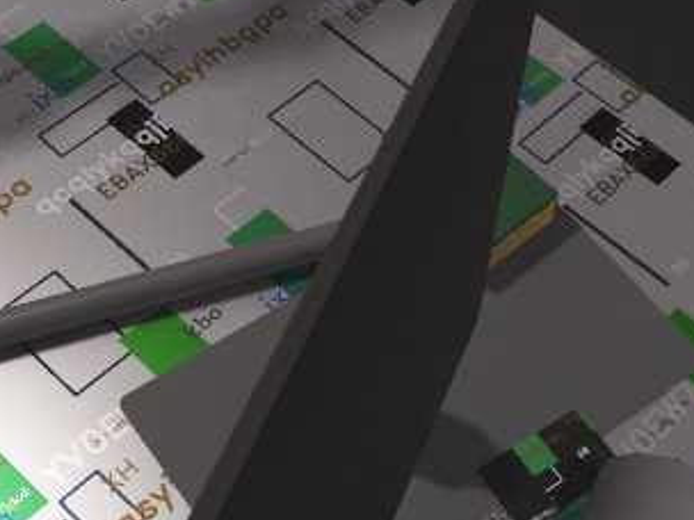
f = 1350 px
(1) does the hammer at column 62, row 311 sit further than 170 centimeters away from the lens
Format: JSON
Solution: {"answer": false}
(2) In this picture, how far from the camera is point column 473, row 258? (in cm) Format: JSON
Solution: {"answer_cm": 68.5}
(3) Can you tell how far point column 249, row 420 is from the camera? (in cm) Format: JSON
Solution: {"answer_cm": 36.5}
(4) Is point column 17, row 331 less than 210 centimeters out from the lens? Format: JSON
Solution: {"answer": true}
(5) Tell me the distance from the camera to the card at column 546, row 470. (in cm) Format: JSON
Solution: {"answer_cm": 88.8}
